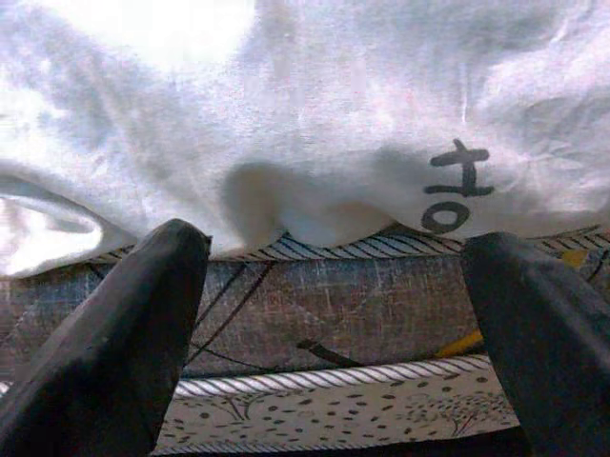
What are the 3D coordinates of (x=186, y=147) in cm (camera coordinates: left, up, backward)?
(3.0, 2.0, -10.0)

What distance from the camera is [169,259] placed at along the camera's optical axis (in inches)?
2.98

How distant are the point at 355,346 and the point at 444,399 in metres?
0.088

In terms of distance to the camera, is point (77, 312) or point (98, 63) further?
point (98, 63)

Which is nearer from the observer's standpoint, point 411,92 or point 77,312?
point 77,312

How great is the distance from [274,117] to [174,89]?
2.5 centimetres

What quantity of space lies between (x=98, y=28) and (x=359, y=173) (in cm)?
7.2

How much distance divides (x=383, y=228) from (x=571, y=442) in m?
0.090

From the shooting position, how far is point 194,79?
0.092m

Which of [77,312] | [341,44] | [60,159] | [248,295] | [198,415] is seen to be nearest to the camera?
[77,312]

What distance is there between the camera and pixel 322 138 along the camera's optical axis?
0.093m

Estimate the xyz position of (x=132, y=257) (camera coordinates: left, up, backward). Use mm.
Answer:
(33, -6, -75)

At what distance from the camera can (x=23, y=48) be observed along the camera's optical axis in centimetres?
10.1

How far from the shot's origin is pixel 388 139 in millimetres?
93

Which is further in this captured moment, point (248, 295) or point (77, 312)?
point (248, 295)

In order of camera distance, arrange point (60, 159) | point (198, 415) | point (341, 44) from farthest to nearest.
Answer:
point (198, 415), point (60, 159), point (341, 44)

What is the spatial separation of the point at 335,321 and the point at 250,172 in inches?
3.39

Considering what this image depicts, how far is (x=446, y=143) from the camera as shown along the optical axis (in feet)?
0.309

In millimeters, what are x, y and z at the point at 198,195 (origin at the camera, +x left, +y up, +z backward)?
(30, 8, -109)

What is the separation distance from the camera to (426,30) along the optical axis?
0.295 feet

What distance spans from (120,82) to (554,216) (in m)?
0.117

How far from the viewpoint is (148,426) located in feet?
0.225

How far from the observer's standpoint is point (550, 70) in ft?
0.299
